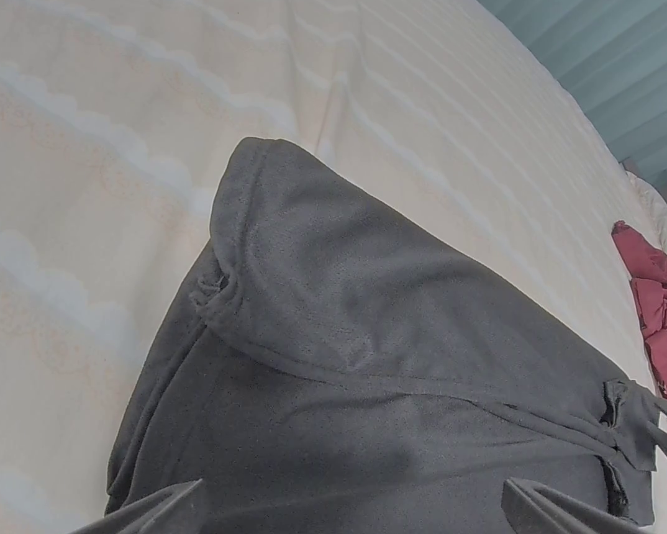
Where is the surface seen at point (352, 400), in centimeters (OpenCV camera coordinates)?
(0.9, 6.2, 14.1)

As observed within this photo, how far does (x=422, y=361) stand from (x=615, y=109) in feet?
5.84

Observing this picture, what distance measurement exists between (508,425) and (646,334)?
1.698 feet

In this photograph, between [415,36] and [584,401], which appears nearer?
[584,401]

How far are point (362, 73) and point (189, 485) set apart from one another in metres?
0.32

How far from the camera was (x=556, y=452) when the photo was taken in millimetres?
189

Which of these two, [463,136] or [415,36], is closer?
[463,136]

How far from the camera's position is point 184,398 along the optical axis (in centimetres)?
11.1

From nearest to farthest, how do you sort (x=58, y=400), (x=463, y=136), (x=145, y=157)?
(x=58, y=400), (x=145, y=157), (x=463, y=136)

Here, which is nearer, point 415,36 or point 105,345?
point 105,345

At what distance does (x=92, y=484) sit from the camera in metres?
0.09

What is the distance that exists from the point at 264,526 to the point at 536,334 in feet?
0.79

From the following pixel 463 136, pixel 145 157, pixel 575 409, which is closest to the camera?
pixel 145 157

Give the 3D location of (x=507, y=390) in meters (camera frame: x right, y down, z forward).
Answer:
(0.118, 0.080, 0.189)

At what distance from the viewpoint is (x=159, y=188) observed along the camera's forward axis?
14.8cm

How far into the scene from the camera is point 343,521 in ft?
0.37

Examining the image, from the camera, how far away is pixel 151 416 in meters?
0.10

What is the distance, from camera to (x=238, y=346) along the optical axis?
0.13m

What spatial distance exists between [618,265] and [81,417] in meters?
0.74

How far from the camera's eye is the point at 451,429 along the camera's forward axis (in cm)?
15.8

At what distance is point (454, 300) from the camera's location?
198 mm

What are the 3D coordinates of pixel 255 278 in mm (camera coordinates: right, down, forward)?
(-34, 4, 139)

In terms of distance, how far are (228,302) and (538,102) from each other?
0.77 meters
